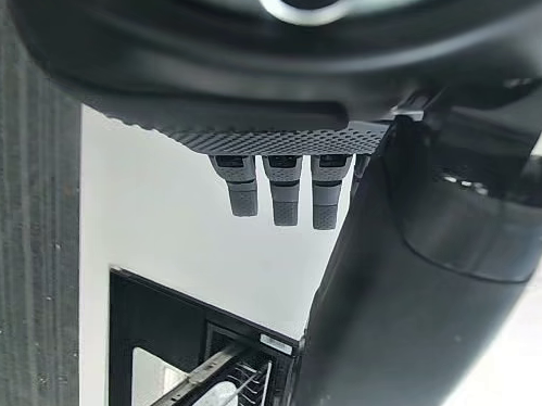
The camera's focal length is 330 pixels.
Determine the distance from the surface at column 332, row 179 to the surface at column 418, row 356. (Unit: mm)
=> 97
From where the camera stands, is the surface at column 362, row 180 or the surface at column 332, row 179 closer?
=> surface at column 362, row 180
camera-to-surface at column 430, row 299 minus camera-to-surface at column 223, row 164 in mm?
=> -77
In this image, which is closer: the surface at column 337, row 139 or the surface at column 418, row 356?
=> surface at column 418, row 356
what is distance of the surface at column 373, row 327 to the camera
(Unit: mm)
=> 69
